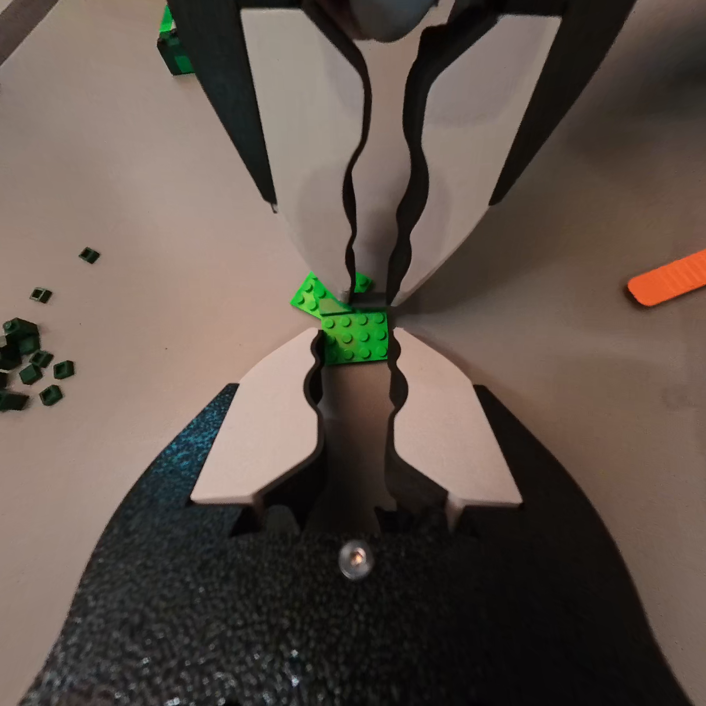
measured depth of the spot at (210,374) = 15.1 centimetres
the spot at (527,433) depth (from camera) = 7.8 centimetres
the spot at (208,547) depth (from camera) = 5.4 centimetres
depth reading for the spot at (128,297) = 16.8 centimetres
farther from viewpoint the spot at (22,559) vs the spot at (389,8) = The spot at (22,559)
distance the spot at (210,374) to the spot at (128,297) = 7.1 centimetres
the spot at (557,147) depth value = 17.4 centimetres
